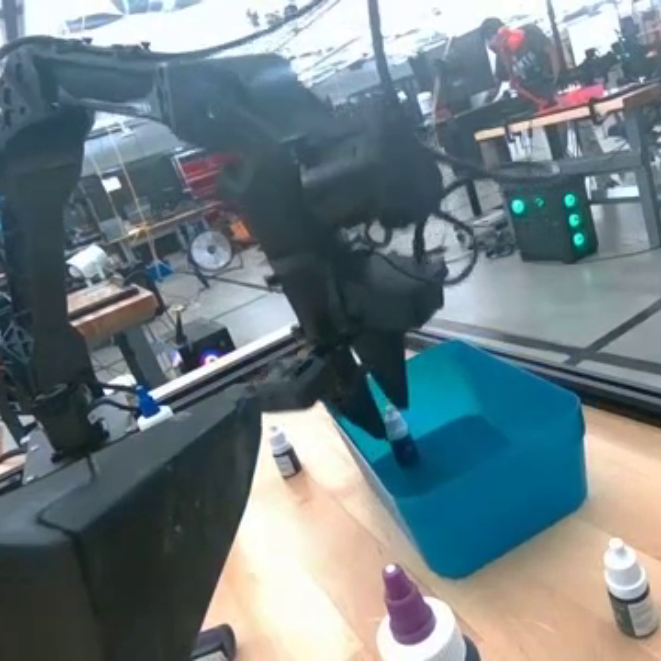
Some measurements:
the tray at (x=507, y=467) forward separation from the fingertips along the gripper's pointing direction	20 centimetres
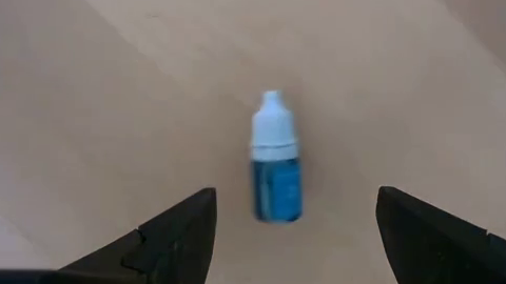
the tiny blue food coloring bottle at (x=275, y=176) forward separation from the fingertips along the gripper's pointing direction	2 centimetres
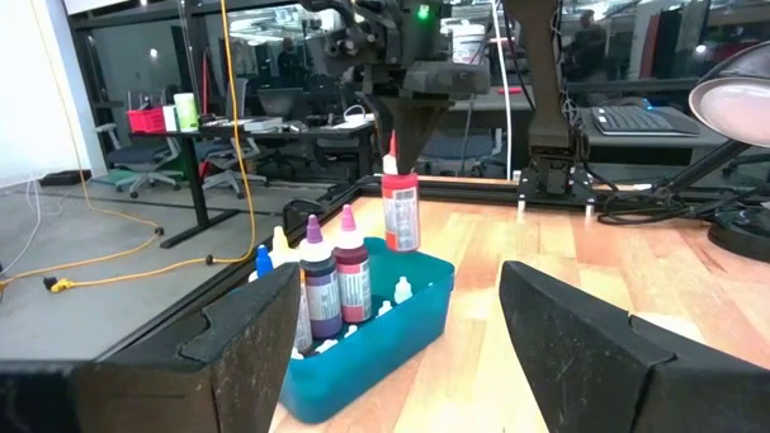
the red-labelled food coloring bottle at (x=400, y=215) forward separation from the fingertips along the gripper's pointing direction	27 centimetres
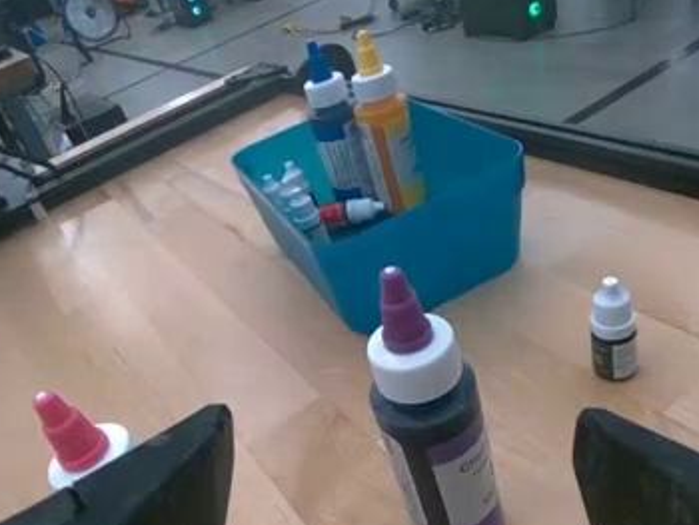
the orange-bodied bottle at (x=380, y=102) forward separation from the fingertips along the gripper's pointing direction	34 centimetres
